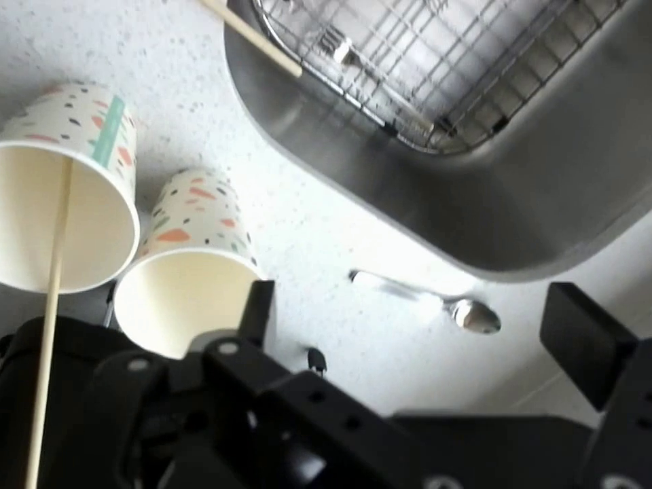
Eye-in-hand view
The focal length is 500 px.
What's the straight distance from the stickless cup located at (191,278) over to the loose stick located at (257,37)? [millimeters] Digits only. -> 151
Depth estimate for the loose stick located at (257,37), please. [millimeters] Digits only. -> 301
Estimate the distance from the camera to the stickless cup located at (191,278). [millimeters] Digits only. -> 302
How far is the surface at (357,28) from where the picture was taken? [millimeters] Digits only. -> 536
